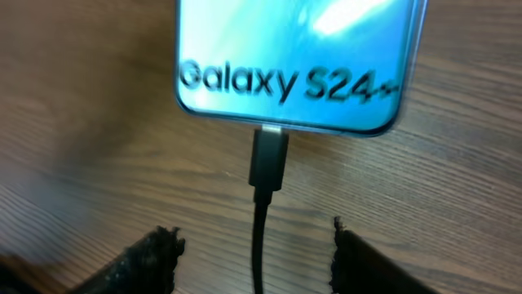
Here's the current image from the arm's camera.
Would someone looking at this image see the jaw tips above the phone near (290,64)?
no
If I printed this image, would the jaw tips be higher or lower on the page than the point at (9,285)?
higher
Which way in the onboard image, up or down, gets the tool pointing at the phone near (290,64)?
up
